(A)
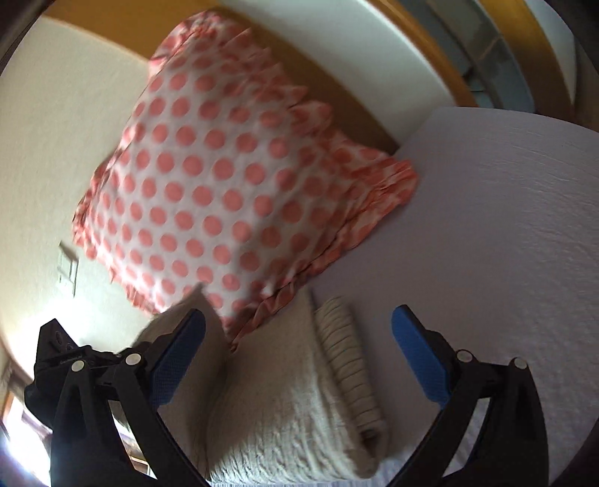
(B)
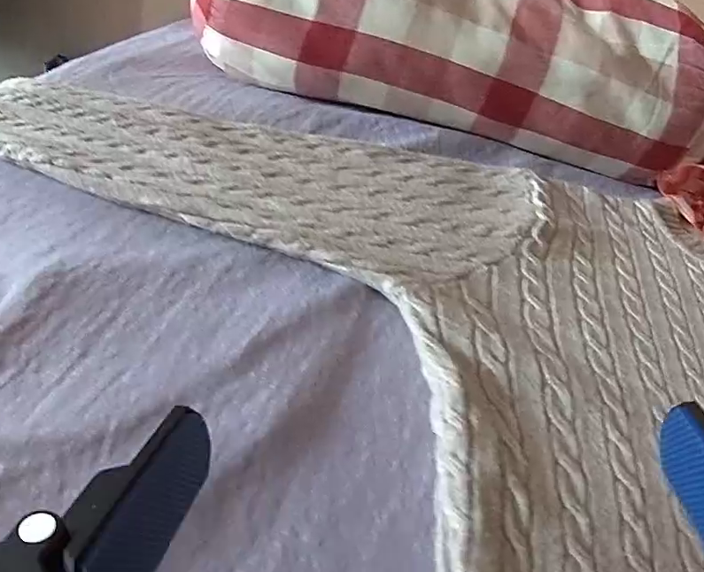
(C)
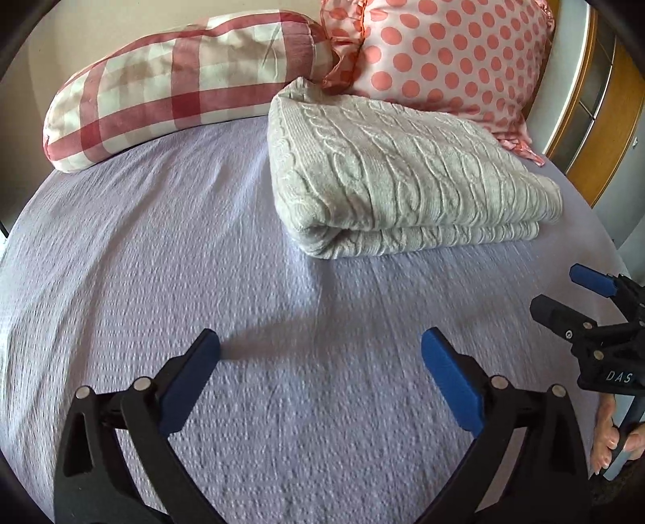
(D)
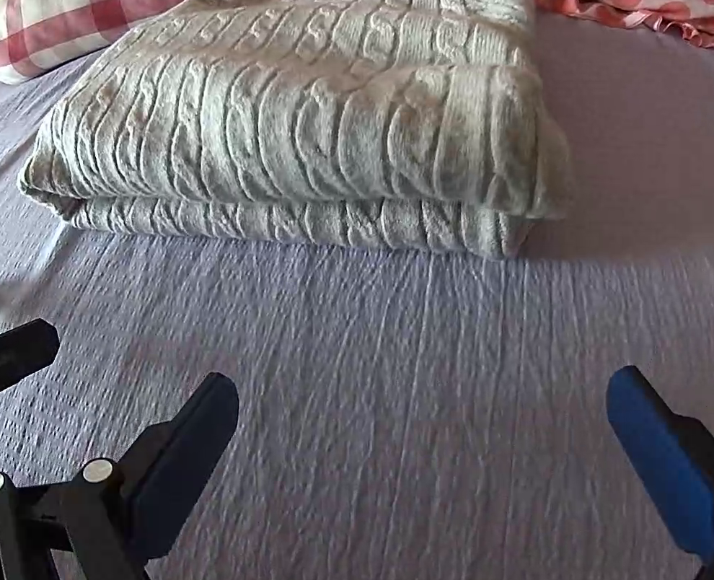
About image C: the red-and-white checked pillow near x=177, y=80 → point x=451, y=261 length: 328 millimeters.
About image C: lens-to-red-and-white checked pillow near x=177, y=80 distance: 184 millimeters.
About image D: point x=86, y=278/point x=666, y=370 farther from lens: Point x=86, y=278.
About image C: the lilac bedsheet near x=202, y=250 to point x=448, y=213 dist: 156 millimeters.
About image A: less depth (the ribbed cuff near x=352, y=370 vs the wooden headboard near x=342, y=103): The ribbed cuff.
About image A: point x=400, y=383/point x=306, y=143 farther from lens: Point x=306, y=143.
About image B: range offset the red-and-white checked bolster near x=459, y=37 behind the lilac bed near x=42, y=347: 152 millimeters.
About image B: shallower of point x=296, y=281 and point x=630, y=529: Point x=630, y=529.
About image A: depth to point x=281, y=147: 261 millimeters.
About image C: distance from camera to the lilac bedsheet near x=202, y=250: 150 millimeters.
